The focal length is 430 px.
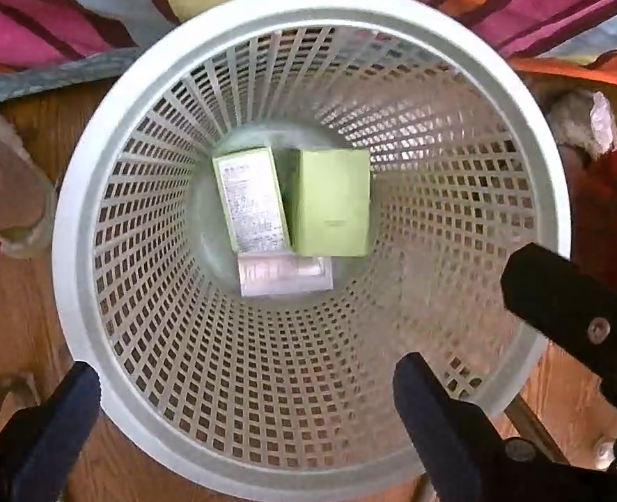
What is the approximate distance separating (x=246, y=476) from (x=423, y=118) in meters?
0.229

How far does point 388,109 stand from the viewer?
26.7 centimetres

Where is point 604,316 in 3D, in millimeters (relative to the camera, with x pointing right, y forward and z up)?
(62, 73, -13)

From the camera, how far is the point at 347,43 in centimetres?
18.8

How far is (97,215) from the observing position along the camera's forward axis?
0.541 feet

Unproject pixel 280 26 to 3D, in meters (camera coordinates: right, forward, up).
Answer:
(-0.009, 0.161, 0.094)

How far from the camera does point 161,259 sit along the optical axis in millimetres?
277

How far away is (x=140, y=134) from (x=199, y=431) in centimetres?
15.3

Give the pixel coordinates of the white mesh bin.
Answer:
(298, 385)

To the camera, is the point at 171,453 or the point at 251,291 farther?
the point at 251,291

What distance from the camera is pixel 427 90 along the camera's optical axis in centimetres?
21.8

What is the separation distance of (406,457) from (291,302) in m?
0.210

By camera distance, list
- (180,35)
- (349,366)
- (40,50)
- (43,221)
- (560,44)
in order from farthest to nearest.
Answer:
(43,221) → (349,366) → (560,44) → (40,50) → (180,35)

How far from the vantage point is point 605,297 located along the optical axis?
0.075m

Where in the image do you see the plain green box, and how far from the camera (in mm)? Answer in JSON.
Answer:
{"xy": [333, 213], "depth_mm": 334}

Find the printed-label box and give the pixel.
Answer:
[251, 213]

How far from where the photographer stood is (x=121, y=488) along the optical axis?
0.444 meters

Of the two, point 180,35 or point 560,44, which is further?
point 560,44

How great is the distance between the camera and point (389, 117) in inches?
11.02

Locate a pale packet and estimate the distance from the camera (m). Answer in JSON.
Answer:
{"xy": [285, 277], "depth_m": 0.387}

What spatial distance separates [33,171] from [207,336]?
0.224 metres
